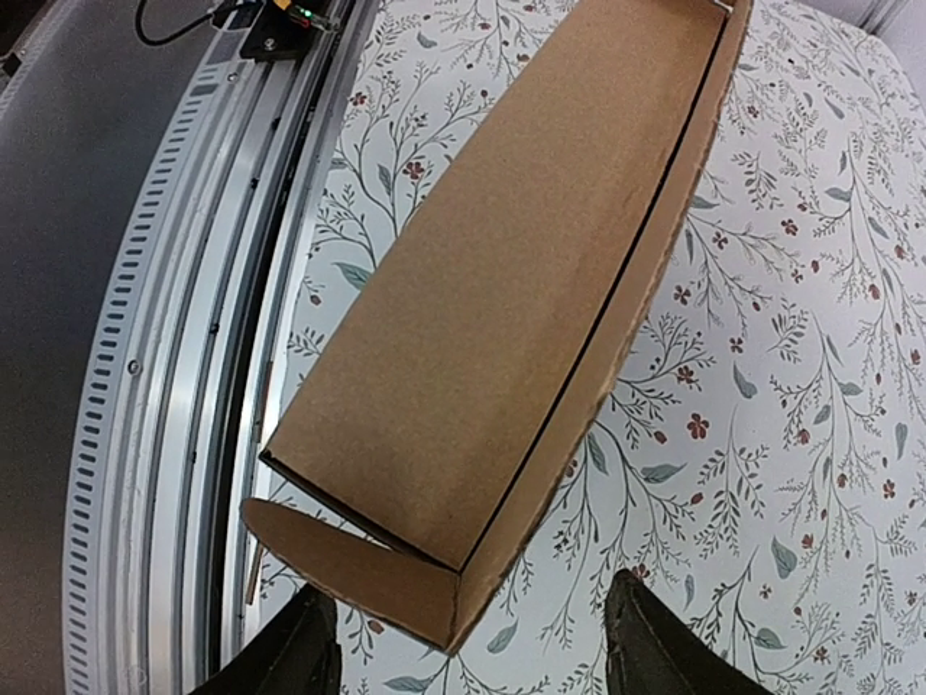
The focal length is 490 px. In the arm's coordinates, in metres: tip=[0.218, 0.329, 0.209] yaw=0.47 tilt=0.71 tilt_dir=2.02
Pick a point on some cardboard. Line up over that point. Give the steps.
Cardboard: pixel (442, 413)
Where the gripper would land: (464, 524)
Gap right in the image ≈ -0.007 m
Gap up in the image ≈ 0.044 m
Image right, in the arm's axes = (cos(yaw), sin(yaw)) = (cos(0.47), sin(0.47)) = (0.892, 0.453)
Image up, in the arm's axes = (-sin(yaw), cos(yaw)) = (-0.453, 0.892)
Move = gap right · image right + gap up · image up = -0.007 · (0.892, 0.453) + 0.044 · (-0.453, 0.892) = (-0.026, 0.036) m
Target = tip + move = (0.218, 0.329) + (-0.026, 0.036) = (0.192, 0.365) m
Distance to move = √((-0.026)² + 0.036²) = 0.044 m
Lined up before moving (within 0.02 m)? 0.044 ≥ 0.02, so no
